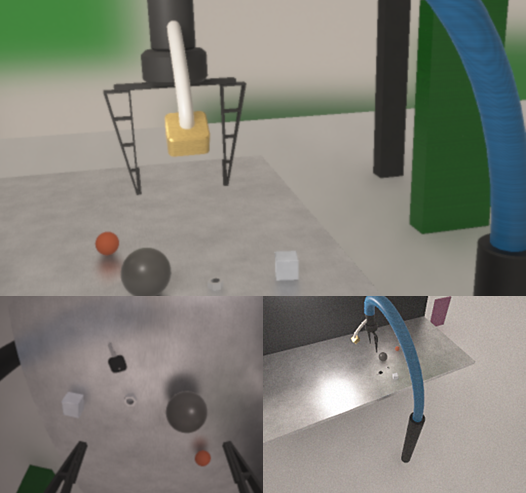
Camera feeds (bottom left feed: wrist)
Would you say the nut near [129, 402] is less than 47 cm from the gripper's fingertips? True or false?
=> true
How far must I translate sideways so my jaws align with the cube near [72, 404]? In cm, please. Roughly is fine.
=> 14 cm to the left
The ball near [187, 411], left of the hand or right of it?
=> right
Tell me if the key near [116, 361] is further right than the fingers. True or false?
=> false
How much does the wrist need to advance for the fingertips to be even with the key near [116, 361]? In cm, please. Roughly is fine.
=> approximately 17 cm
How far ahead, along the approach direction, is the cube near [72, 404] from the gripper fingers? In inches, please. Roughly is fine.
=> approximately 6 in
